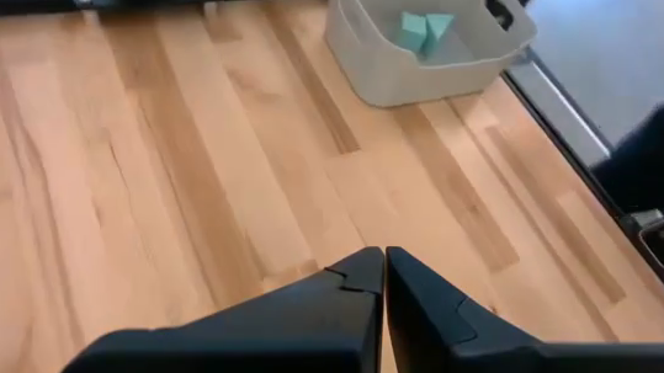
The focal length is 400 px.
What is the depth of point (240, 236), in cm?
30.0
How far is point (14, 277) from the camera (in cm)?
24.7
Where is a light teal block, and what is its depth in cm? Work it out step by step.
Pixel: (439, 20)
Opposite edges: (436, 48), (440, 14)
Span in the image = √((440 - 436)² + (48 - 14)²) = 34 px
Physical span ≈ 3.8 cm
Depth = focal length × physical span / span in the image = 400 × 3.8 / 34 = 44.7 cm
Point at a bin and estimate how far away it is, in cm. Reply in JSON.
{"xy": [396, 79], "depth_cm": 37.6}
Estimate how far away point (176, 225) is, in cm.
29.1
